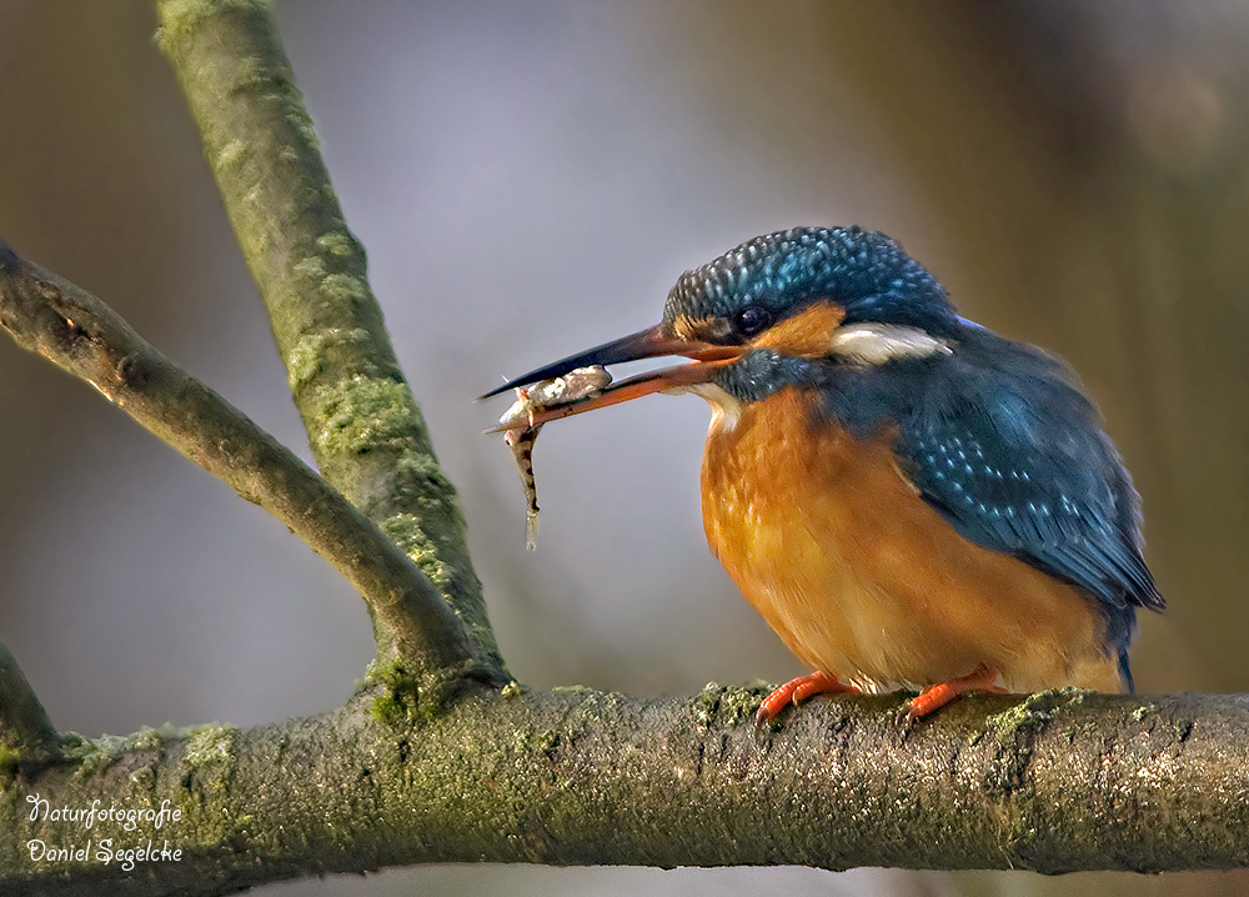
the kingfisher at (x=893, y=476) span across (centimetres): 7.8
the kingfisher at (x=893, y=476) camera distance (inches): 13.4
